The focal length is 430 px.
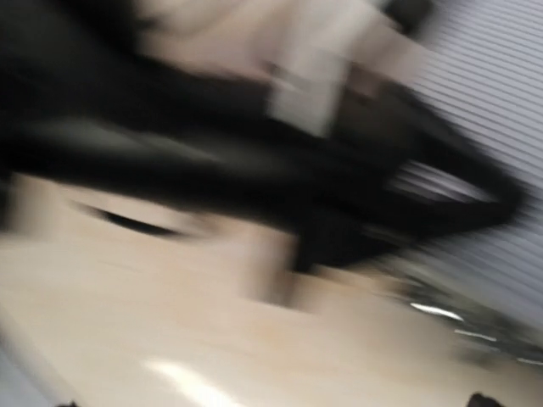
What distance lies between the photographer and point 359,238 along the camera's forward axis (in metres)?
0.144

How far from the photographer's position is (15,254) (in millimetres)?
369

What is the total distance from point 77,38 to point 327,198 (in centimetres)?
8.3

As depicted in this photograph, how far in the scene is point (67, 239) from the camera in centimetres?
35.4

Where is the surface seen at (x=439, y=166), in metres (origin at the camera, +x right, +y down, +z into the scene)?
(0.059, -0.013, 0.142)

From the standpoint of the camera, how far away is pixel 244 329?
0.913 ft

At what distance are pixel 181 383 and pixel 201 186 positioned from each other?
7.52 inches

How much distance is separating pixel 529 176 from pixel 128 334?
27.9 centimetres

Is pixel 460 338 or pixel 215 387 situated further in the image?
pixel 215 387

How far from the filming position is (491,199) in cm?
15.0

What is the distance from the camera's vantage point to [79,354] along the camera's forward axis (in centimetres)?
31.1

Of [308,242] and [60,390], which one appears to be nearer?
[308,242]

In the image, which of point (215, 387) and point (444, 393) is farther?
point (215, 387)

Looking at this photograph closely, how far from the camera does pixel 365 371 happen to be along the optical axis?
0.809 feet

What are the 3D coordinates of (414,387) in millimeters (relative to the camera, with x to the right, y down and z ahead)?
(86, 108, 235)

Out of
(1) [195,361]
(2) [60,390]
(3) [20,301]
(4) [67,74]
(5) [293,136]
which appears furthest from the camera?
(3) [20,301]

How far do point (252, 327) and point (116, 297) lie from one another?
0.113 metres

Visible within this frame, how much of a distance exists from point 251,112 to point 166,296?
0.208m

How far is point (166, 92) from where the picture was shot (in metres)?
0.134

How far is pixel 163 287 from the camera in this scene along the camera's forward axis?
12.13 inches

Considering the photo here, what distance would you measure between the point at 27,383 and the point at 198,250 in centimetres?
18.8

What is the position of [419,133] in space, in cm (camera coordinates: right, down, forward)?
(4.9, -2.3, 13.5)

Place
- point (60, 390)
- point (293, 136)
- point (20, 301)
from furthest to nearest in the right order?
point (20, 301)
point (60, 390)
point (293, 136)
